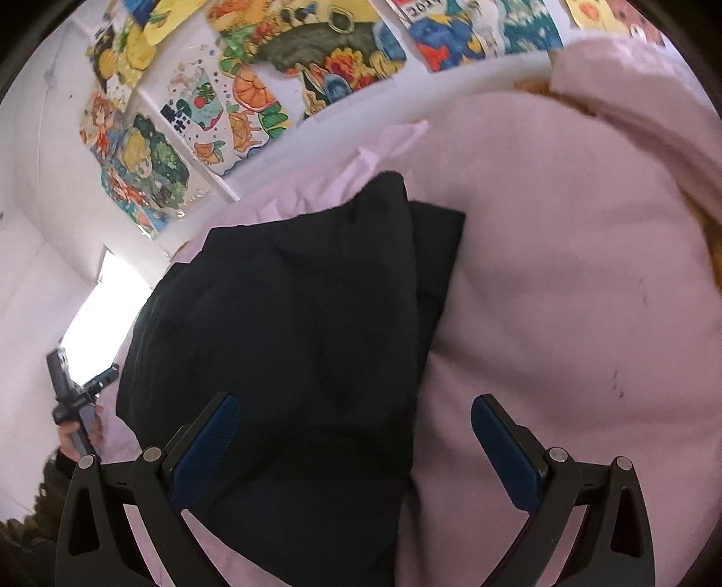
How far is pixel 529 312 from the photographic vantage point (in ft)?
0.409

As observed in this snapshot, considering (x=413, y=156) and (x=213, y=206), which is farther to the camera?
(x=213, y=206)

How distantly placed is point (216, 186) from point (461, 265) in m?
0.689

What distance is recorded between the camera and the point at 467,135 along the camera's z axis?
21.8 centimetres

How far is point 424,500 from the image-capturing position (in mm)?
112

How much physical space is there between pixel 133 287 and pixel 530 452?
1752 mm

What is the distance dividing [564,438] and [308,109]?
591mm

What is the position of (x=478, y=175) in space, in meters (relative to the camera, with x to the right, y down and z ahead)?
(0.094, -0.105, 0.180)

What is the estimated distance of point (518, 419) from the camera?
4.41 inches

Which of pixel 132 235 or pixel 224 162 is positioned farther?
pixel 132 235

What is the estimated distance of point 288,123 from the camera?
45.3 cm

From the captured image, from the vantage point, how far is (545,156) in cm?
12.9

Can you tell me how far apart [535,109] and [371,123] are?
35.8 centimetres

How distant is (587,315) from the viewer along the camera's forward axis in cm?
9.5

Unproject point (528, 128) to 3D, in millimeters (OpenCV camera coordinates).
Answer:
(135, -144, 150)

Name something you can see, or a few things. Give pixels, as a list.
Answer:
- window (97, 307)
- pink pillow (632, 77)

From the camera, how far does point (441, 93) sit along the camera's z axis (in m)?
0.350

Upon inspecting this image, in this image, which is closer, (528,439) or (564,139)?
(528,439)
